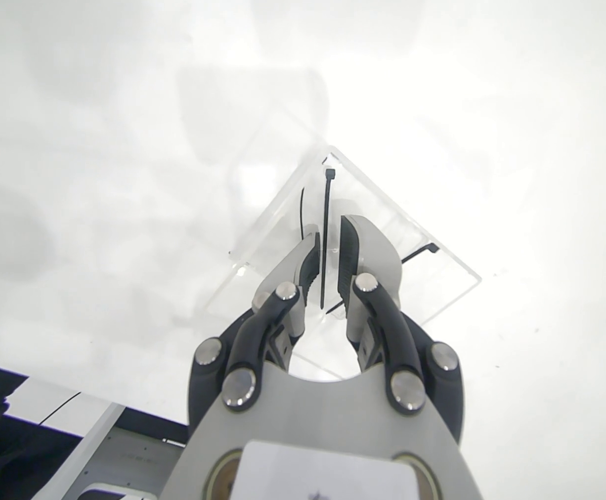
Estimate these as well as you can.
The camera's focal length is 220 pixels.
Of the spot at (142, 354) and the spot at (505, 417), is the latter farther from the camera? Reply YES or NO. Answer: YES.
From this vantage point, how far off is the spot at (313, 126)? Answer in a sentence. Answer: It's roughly 10.3 centimeters from the lens.
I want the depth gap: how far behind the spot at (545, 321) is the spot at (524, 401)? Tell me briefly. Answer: About 5.1 centimeters further away.
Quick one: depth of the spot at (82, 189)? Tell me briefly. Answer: About 12.6 centimeters.
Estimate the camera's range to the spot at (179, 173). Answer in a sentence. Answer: That's 11.9 centimeters.
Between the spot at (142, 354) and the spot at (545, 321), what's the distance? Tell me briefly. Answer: Best guess: 31.1 centimeters.
